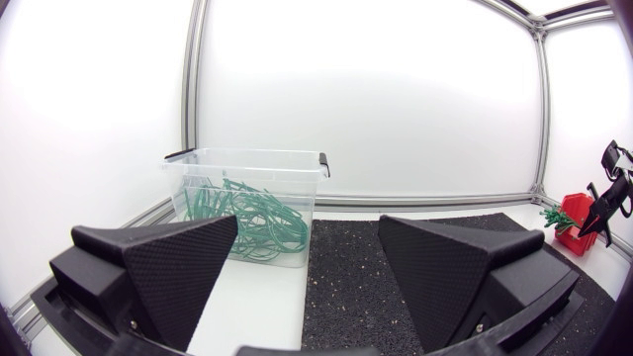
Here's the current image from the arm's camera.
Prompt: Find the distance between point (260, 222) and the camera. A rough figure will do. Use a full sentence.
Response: As far as I can tell, point (260, 222) is 330 mm from the camera.

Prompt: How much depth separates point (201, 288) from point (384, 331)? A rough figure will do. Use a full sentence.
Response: With point (201, 288) set to zero depth, point (384, 331) sits at 138 mm.

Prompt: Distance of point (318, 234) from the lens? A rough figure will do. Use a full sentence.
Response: Looking through the camera, point (318, 234) is about 447 mm away.

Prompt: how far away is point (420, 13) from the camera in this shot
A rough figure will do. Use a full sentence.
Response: Relative to the camera, point (420, 13) sits at a depth of 525 mm.

